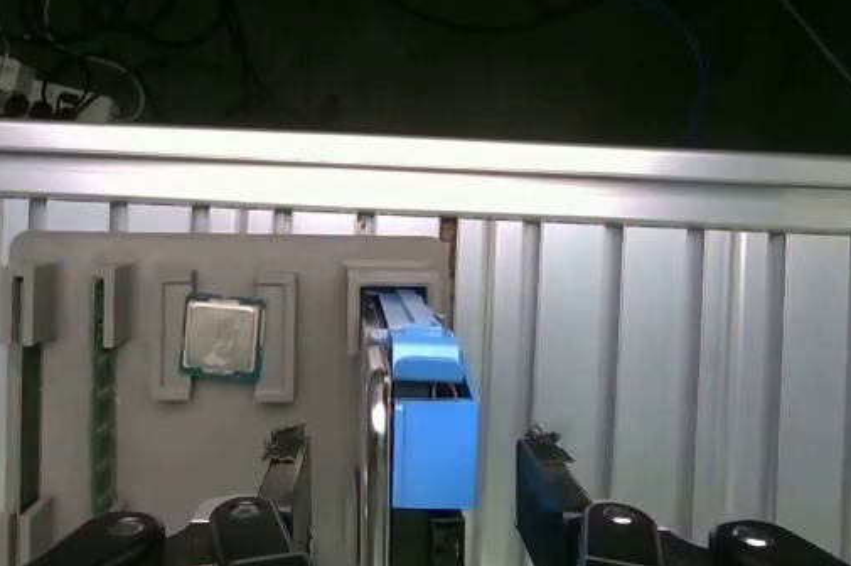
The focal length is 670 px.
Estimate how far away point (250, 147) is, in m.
0.320
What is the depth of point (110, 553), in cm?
9.4
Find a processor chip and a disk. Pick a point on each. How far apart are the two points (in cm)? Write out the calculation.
Processor chip: pixel (221, 336), depth ≈ 29.9 cm
Disk: pixel (427, 433), depth ≈ 16.0 cm
Difference across the image ≈ 7.6 cm
Depth difference = 29.9 − 16.0 = 13.9 cm
Distance = √(difference across the image² + depth difference²) = √(7.6² + 13.9²) = 15.8 cm
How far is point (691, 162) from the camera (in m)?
0.318
